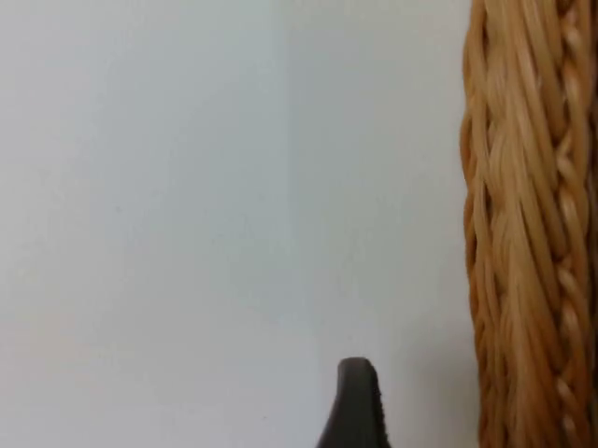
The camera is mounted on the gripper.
- Out of the spot at column 140, row 159 and the spot at column 420, row 332, which one is the farther away? Tell me briefly.
- The spot at column 420, row 332, by depth.
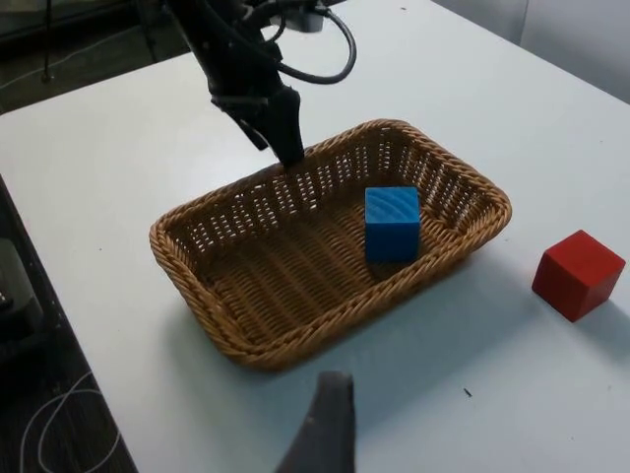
- Out of the spot at column 441, row 362 and the spot at column 361, row 196, which one is the farther away? Tell me briefly.
- The spot at column 361, row 196, by depth.
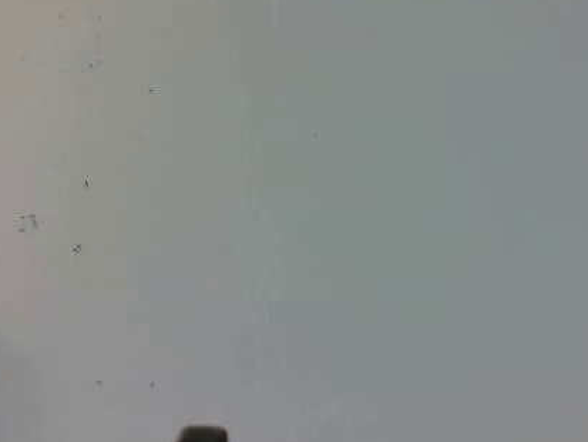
- Out of the spot at column 332, row 53 and the spot at column 32, row 314, which one is the farther away? Tell me briefly.
- The spot at column 332, row 53, by depth.
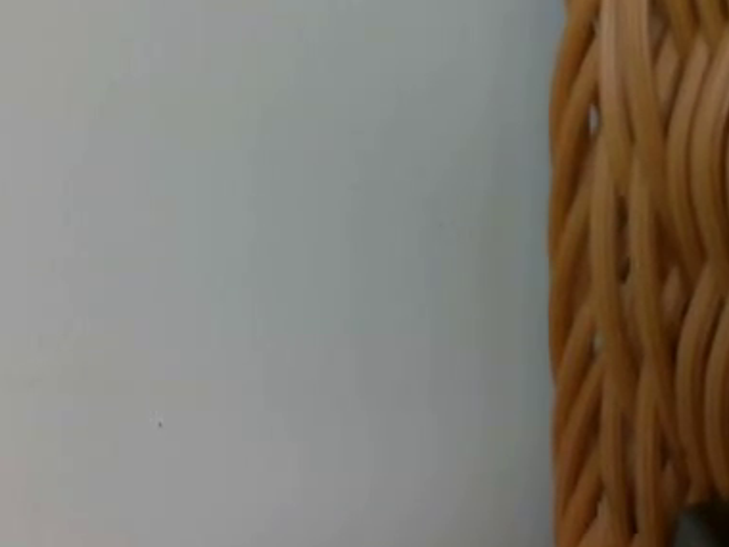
- Out of the spot at column 10, row 369 and the spot at column 724, row 542, which one is the farther away? Tell me briefly.
- The spot at column 10, row 369, by depth.
